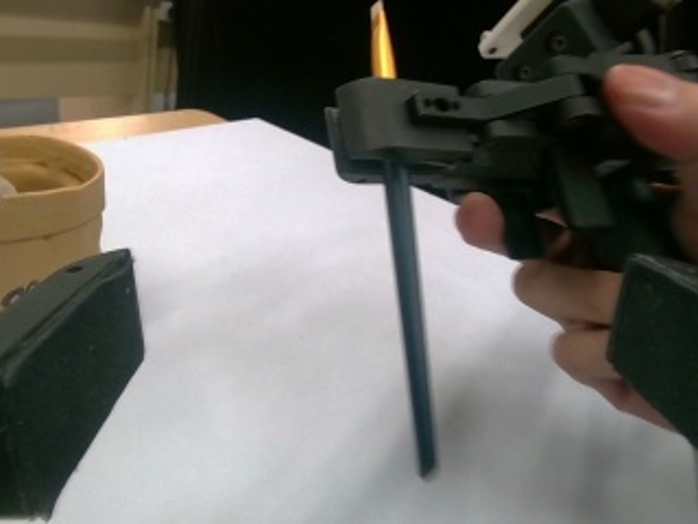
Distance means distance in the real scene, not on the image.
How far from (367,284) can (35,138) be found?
212 millimetres

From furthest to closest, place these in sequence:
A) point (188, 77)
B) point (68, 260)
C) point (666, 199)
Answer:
point (188, 77) > point (68, 260) > point (666, 199)

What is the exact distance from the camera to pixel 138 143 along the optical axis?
0.438m

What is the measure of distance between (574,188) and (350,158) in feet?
0.230

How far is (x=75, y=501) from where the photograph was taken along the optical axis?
0.160 metres

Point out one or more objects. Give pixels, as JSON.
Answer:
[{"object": "brush handle", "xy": [408, 328]}]

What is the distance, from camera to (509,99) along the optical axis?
0.462ft

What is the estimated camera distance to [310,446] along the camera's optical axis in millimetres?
207

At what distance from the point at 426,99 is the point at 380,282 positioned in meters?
0.212

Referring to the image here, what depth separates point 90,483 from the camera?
0.167 metres

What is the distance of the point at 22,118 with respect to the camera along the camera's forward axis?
76.00 inches

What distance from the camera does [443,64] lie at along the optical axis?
1.033 meters

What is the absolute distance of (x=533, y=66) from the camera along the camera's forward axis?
19.4cm

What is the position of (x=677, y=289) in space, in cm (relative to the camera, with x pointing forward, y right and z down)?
(8.1, 5.4, 0.5)

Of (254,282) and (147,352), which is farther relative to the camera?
(254,282)

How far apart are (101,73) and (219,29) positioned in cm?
56.7

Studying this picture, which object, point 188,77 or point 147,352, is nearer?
point 147,352

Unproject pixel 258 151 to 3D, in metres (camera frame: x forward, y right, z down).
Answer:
(0.494, -0.096, -0.116)
